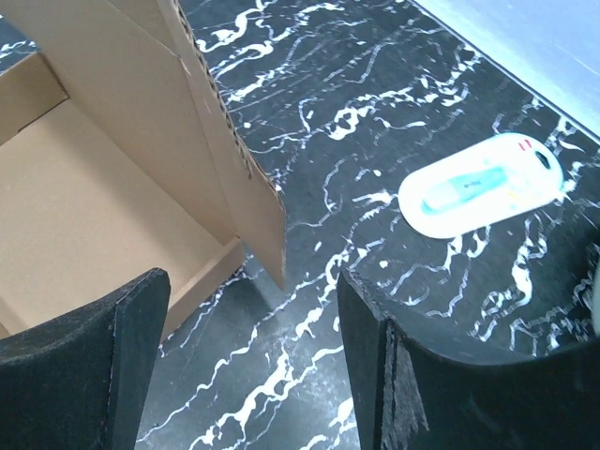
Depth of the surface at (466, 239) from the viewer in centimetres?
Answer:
37.7 cm
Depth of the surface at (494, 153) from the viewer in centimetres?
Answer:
41.0 cm
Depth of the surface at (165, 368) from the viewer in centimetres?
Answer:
31.5 cm
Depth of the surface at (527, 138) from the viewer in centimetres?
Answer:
42.1 cm
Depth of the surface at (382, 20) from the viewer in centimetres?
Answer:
47.1 cm
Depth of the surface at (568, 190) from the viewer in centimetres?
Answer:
40.5 cm
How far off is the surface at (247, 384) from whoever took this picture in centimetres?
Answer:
31.6 cm
